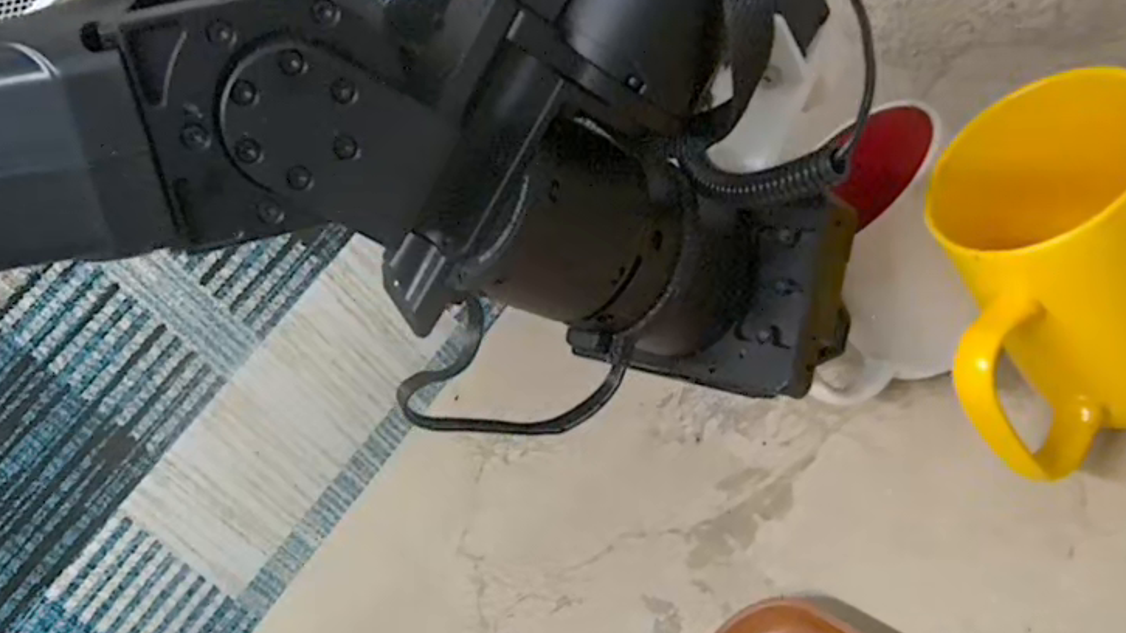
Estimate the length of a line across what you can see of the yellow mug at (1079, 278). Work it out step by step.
Physical span ≈ 11.5 cm
Edge pixels: (1045, 80), (1105, 425)
Span in the image = √((1105 - 1045)² + (425 - 80)²) = 350 px
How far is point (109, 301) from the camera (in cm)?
70.7
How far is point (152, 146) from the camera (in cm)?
24.5
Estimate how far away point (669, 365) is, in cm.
35.7
